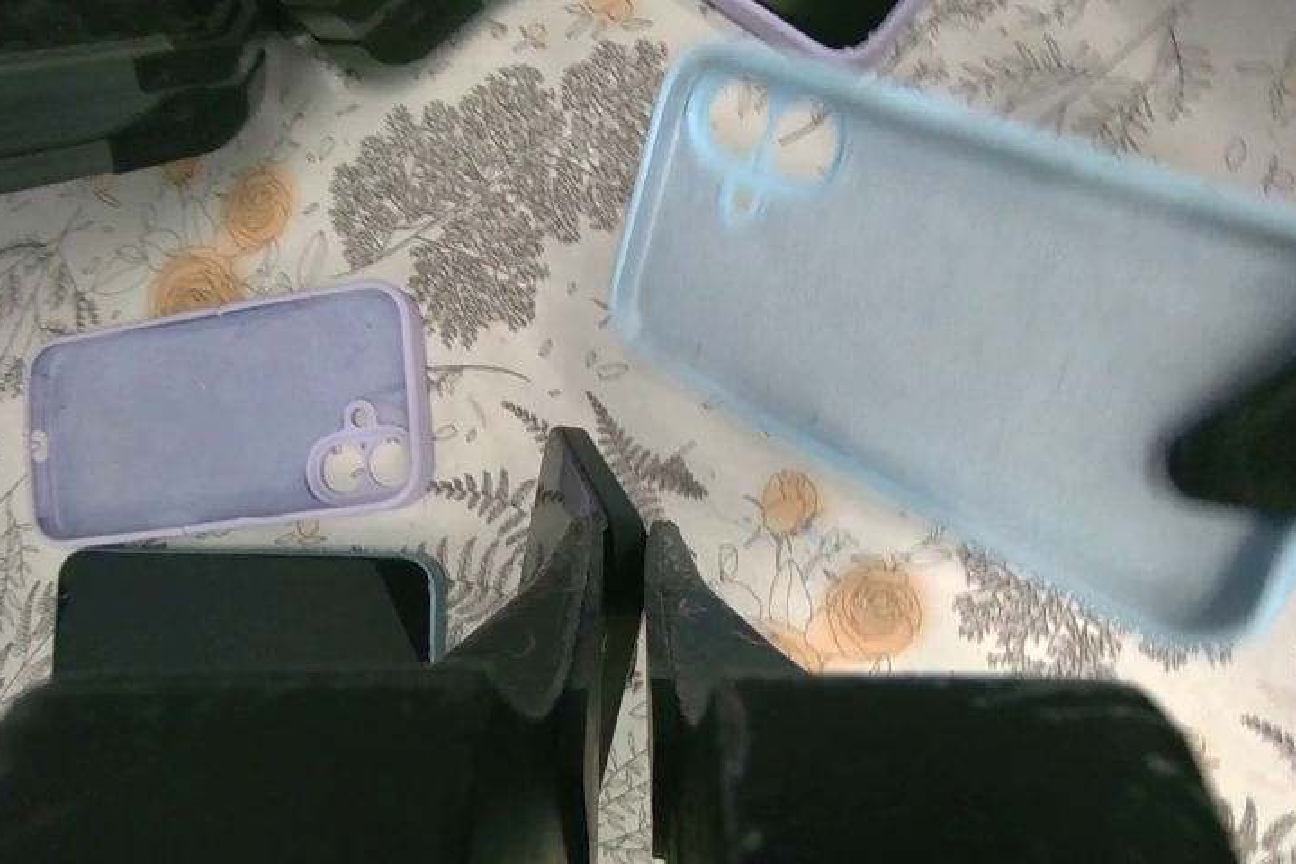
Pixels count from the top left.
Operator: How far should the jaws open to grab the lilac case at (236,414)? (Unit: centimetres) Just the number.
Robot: 7.5
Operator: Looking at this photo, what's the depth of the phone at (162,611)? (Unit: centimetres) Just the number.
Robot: 26.1
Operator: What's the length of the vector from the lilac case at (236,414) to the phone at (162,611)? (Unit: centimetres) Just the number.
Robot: 7.1
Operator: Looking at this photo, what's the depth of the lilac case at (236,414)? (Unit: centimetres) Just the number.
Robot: 26.5
